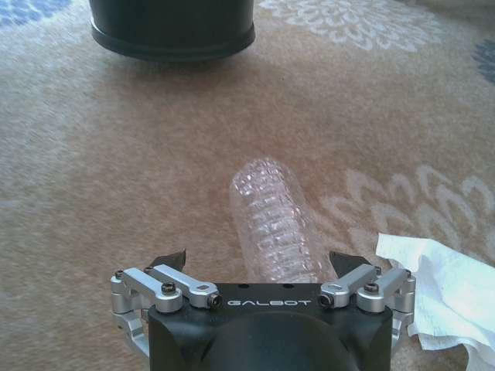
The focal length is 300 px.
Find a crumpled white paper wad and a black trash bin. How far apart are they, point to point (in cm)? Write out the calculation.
Crumpled white paper wad: at (443, 291), depth: about 23.8 cm
Black trash bin: at (172, 32), depth: about 35.1 cm
Difference across the image: about 35.9 cm
Depth difference = 35.1 - 23.8 = 11.3 cm
Straight-line distance = sqrt(difference across the image^2 + depth difference^2) = sqrt(35.9^2 + 11.3^2) = 37.6 cm
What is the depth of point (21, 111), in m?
0.335
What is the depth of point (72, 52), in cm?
42.4
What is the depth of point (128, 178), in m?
0.295
